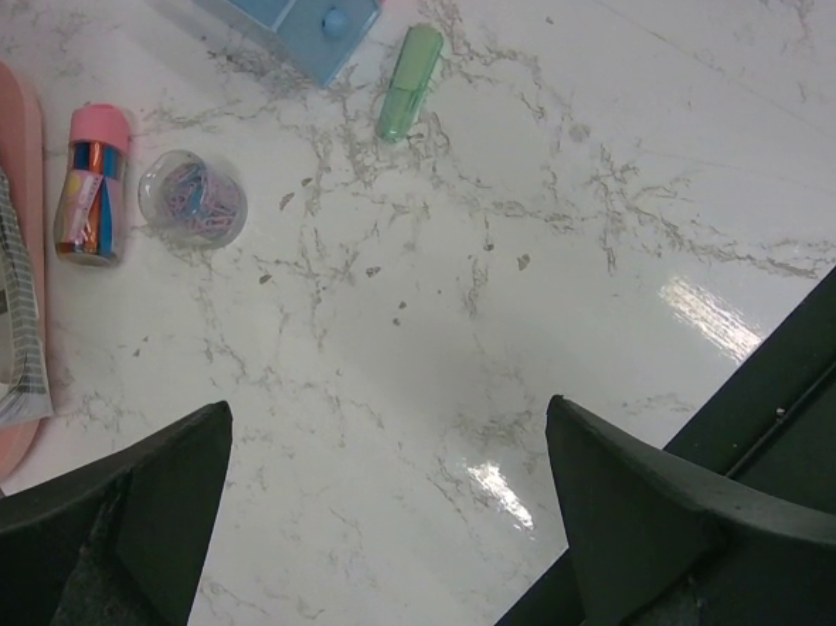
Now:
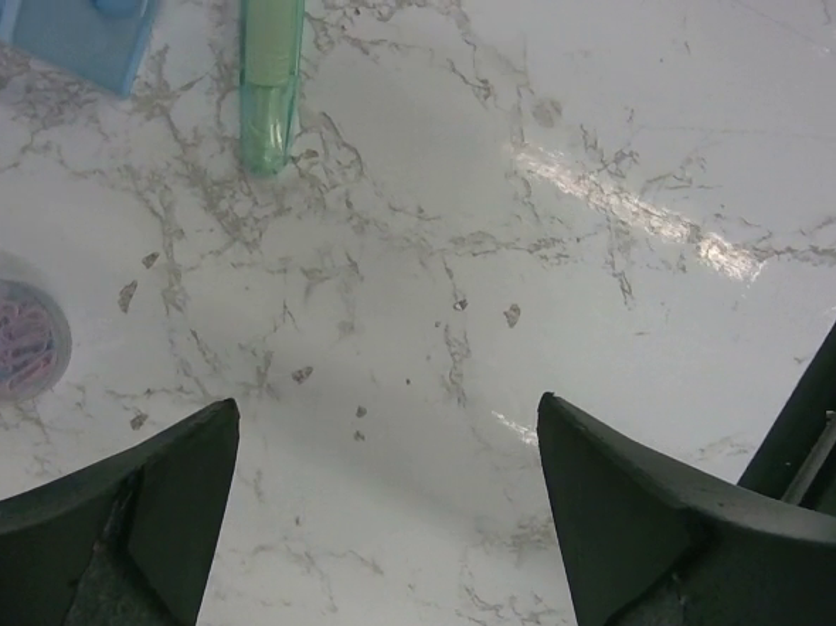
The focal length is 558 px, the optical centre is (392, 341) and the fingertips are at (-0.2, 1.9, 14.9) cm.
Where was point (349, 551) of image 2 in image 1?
[364, 404]
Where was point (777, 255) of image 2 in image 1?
[738, 260]
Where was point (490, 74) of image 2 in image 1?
[546, 104]
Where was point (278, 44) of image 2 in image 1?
[417, 66]
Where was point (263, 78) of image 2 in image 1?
[403, 84]
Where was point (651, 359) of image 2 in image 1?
[620, 316]
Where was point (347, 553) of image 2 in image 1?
[363, 405]
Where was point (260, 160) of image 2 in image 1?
[387, 132]
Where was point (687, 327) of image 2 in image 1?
[654, 299]
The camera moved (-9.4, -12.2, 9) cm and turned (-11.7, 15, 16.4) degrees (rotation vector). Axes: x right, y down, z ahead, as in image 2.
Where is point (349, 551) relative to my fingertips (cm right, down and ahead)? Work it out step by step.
Match in image 1: (364, 404)
Lens distortion: small
With the camera's turn undone = (364, 404) rotated by (11.7, -15, -16.4) degrees = (218, 318)
Shift in y = 318 - 551 = -233 px
Pixels from centre = 318 - 341 = -23 px
Depth = (focal length · move down - pixels from centre · move ahead) / shift = (558 · (-12.2) - (-23) · 9) / (-233) = (-6807.6 - (-207)) / (-233) = -6600.6 / (-233) = 28.3 cm
Right of the camera = (x - centre x) · depth / focal length = (349 - 392) · 28.3 / 558 = -2.2 cm
Down from the camera = (y - centre y) · depth / focal length = (551 - 341) · 28.3 / 558 = 10.7 cm
From the fingertips = (right, down, depth) - fingertips = (-2.2, 10.7, 28.3) - (-0.2, 1.9, 14.9) = (-2.0, 8.8, 13.4) cm
Between the fingers? no
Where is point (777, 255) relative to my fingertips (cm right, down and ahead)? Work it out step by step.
Match in image 1: (738, 260)
Lens distortion: small
With the camera's turn undone = (738, 260) rotated by (11.7, -15, -16.4) degrees = (528, 83)
Shift in x = 528 - 777 = -249 px
Pixels from centre = 528 - 392 = 136 px
Depth = (focal length · move right - pixels from centre · move ahead) / shift = (558 · (-9.4) - 136 · 9) / (-249) = (-5245.2 - 1224) / (-249) = -6469.2 / (-249) = 26.0 cm
Right of the camera ≈ 18.2 cm
Down from the camera ≈ -4.1 cm
From the fingertips = (right, down, depth) - fingertips = (18.2, -4.1, 26.0) - (-0.2, 1.9, 14.9) = (18.4, -6.0, 11.1) cm
Between the fingers? no
